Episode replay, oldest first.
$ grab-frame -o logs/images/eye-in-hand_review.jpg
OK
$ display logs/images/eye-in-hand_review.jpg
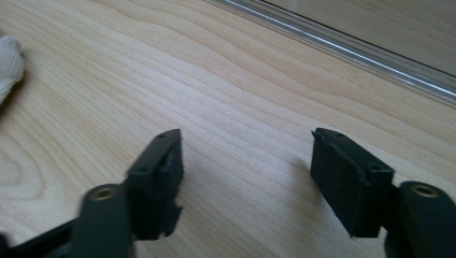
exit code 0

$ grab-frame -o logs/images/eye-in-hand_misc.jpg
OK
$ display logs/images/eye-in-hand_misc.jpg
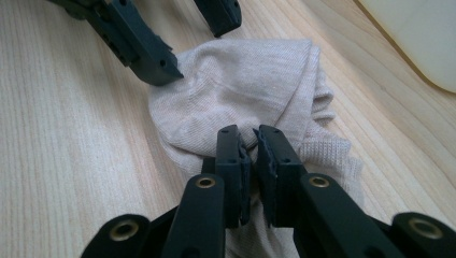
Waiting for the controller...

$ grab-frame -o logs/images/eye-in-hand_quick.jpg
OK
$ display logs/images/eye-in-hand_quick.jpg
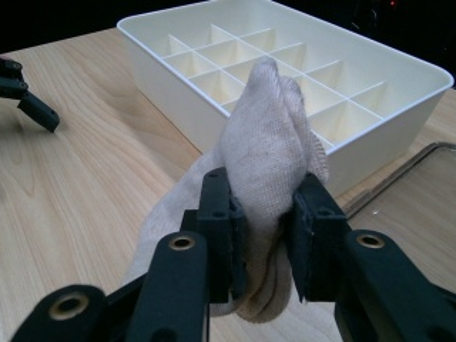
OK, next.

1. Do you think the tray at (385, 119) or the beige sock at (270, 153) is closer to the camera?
The beige sock.
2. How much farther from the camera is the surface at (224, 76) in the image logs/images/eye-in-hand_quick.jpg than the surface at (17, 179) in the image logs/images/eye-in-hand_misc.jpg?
0.211 metres.
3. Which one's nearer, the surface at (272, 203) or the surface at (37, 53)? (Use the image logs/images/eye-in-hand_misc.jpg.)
The surface at (272, 203).
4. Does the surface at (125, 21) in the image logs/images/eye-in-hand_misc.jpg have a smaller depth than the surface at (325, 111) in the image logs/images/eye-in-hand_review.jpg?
Yes.
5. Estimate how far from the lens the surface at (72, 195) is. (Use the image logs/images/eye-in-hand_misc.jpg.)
0.105 metres.
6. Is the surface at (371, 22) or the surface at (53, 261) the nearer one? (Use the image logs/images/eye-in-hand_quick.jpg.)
The surface at (53, 261).
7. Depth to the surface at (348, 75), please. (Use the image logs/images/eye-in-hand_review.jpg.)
0.137 metres.
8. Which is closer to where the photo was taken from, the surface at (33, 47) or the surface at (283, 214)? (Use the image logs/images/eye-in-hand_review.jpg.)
The surface at (283, 214).
